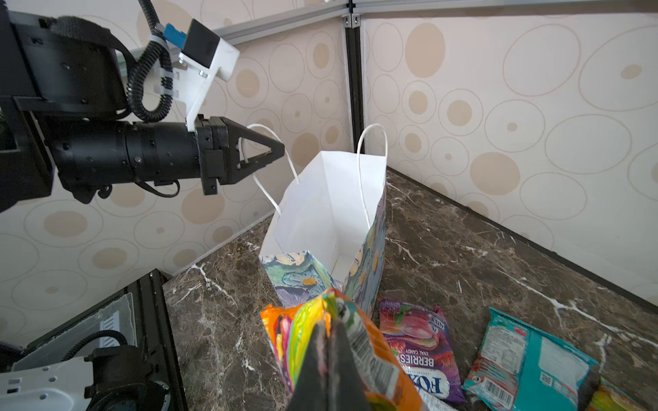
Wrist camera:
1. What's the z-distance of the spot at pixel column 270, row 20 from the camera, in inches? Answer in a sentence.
From the lens, the spot at pixel column 270, row 20 is about 19.7 in away.
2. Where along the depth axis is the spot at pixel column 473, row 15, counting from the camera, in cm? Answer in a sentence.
Along the camera's viewing axis, the spot at pixel column 473, row 15 is 43.3 cm out.
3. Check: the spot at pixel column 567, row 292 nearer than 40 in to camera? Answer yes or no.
Yes
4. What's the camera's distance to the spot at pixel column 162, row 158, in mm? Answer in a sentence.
The camera is separated from the spot at pixel column 162, row 158 by 226 mm.
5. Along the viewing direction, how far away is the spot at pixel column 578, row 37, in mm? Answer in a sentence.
Along the camera's viewing axis, the spot at pixel column 578, row 37 is 347 mm out.
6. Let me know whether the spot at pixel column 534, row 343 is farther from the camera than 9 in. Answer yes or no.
Yes
